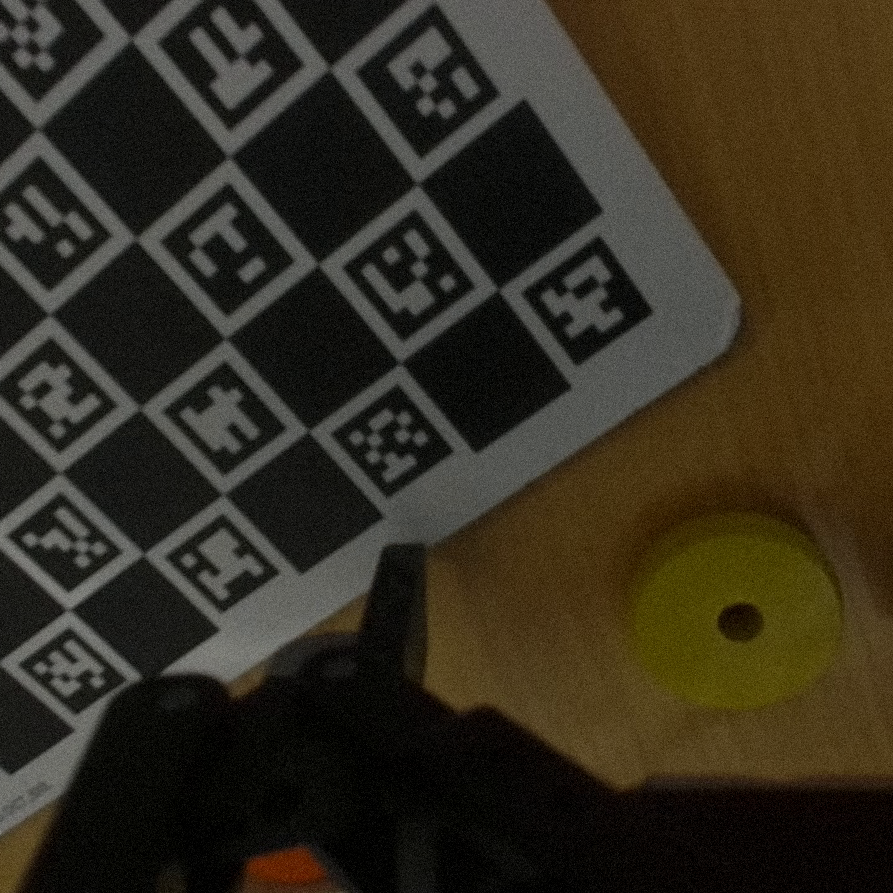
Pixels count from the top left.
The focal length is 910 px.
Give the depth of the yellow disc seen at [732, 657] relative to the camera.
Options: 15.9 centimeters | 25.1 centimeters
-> 15.9 centimeters
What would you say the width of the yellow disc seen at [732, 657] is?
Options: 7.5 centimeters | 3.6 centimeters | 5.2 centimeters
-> 3.6 centimeters
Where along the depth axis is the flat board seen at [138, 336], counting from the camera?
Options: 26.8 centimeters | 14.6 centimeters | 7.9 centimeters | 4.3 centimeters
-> 14.6 centimeters
